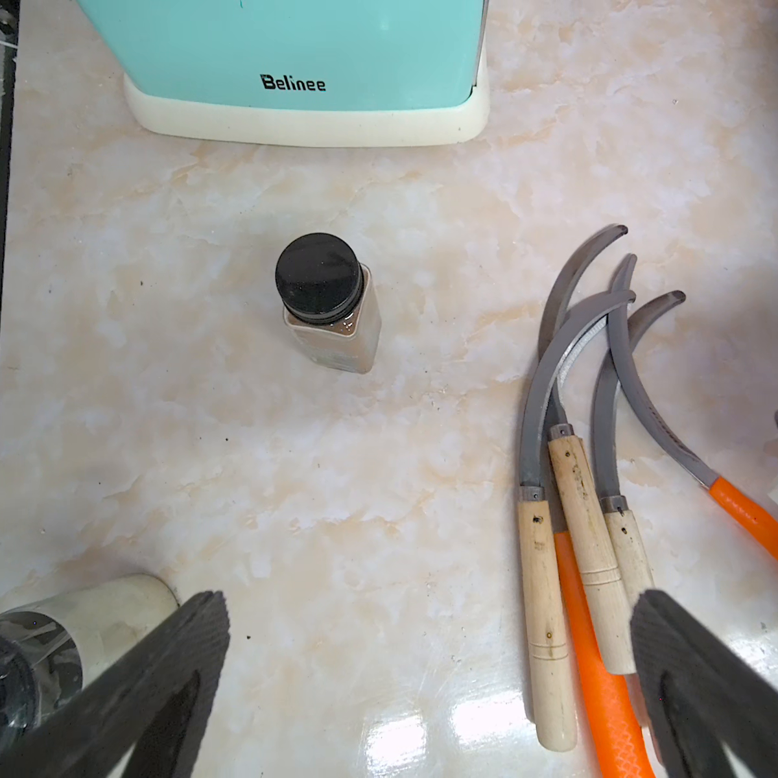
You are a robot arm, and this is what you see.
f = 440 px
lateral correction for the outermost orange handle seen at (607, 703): 10.5 centimetres to the right
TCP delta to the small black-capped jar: 4.8 centimetres to the left, 2.6 centimetres up, 14.5 centimetres forward
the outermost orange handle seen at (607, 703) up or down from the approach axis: down
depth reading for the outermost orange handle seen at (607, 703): 24.8 centimetres
